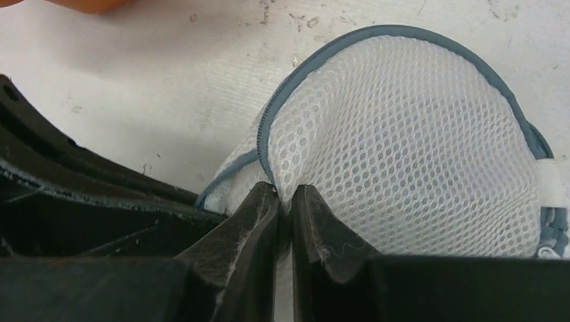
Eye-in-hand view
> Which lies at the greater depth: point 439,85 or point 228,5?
Point 228,5
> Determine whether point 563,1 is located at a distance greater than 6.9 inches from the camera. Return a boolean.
True
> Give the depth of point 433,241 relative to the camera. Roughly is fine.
7 inches
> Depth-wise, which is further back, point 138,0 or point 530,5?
Point 138,0
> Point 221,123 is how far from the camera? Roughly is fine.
12 inches
